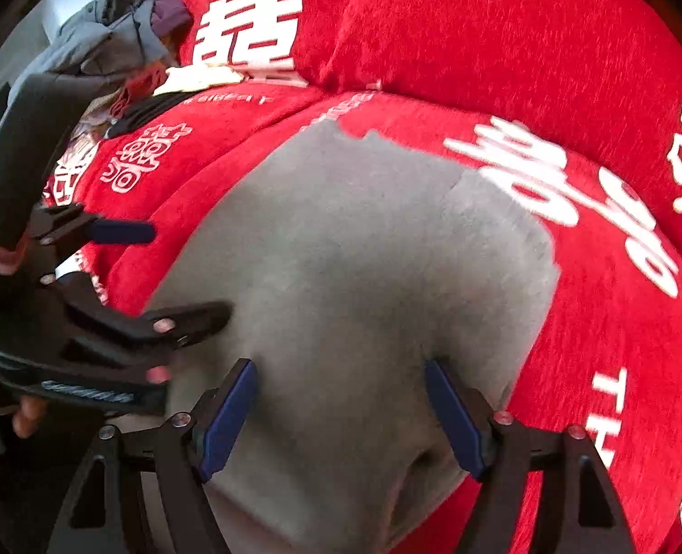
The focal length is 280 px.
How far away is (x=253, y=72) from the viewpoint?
0.500 m

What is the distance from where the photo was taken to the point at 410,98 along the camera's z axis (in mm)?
389

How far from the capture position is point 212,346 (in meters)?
0.133

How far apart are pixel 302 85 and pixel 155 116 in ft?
1.114

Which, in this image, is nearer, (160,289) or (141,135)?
(160,289)

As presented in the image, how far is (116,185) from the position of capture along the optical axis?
33.1cm

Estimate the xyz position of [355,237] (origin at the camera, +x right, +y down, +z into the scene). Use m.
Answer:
(0.008, -0.021, 0.150)

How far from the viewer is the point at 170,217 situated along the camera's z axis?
0.867 ft

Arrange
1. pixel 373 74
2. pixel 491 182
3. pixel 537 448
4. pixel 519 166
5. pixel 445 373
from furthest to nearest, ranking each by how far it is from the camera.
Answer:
1. pixel 373 74
2. pixel 519 166
3. pixel 491 182
4. pixel 445 373
5. pixel 537 448

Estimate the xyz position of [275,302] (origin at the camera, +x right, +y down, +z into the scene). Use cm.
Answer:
(-3.3, 1.2, 13.8)

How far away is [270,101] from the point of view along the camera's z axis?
43.8 centimetres

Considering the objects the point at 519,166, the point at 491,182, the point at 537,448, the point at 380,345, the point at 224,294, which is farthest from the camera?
the point at 519,166

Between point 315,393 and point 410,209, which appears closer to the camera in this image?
point 315,393

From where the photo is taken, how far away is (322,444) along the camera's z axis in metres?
0.105

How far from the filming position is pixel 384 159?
200 mm

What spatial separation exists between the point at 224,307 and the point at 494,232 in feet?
0.514

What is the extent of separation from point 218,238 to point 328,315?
0.091 meters

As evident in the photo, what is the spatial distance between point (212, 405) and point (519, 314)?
0.137 metres

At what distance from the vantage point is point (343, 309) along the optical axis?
0.427 ft

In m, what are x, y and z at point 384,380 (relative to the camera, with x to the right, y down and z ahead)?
(0.018, 0.043, 0.112)

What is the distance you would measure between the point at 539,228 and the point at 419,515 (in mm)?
181

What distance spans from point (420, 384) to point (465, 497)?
0.081 meters
